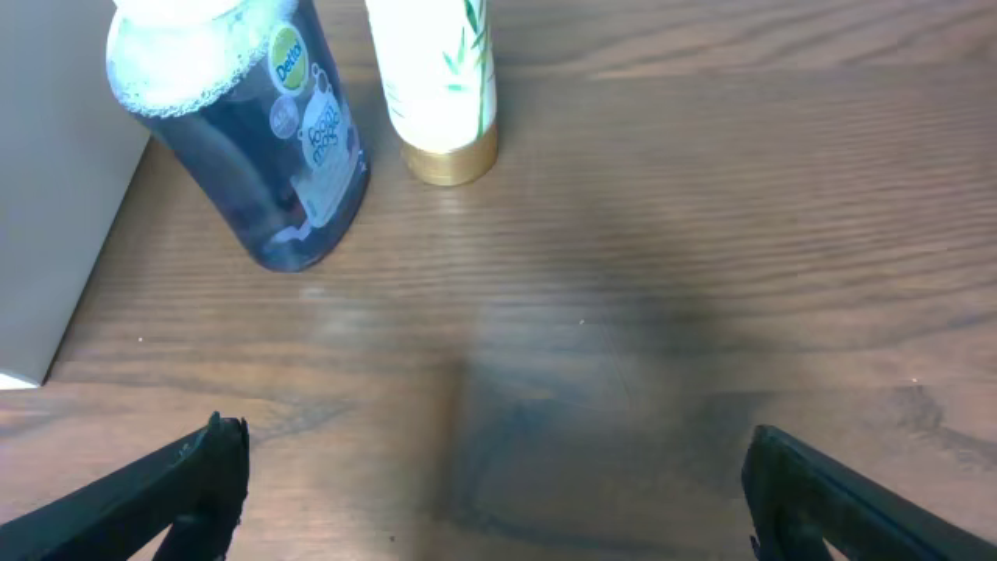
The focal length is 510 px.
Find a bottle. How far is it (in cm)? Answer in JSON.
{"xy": [256, 133], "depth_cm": 16.7}
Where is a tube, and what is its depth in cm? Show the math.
Location: (440, 78)
Edges: (385, 97), (495, 80)
Apparent size = √((495 − 385)² + (97 − 80)²) = 111 px
True size ≈ 4.6 cm
Depth = focal length × true size / apparent size = 510 × 4.6 / 111 = 21.1 cm
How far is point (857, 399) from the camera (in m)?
0.183
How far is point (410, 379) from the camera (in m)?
0.195
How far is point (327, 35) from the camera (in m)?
0.309
